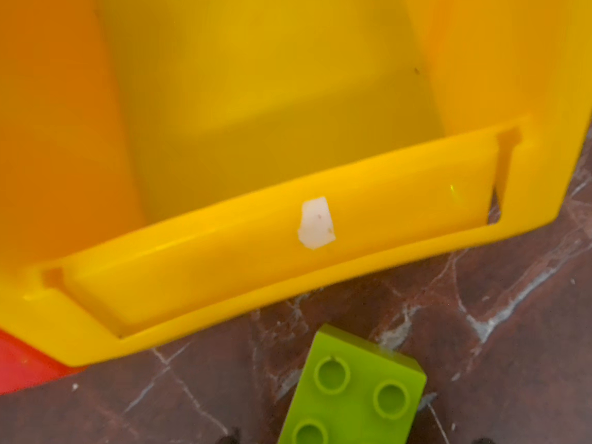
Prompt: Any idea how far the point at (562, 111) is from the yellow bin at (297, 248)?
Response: The distance is about 2.2 inches.

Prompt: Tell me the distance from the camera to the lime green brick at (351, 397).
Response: About 3.4 inches.

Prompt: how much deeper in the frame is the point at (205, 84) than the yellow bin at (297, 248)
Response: The point at (205, 84) sits 1.9 inches further back.

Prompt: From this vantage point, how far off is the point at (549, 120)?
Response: 2.3 inches from the camera.

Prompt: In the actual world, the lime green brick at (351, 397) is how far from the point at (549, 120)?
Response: They're about 2.9 inches apart.

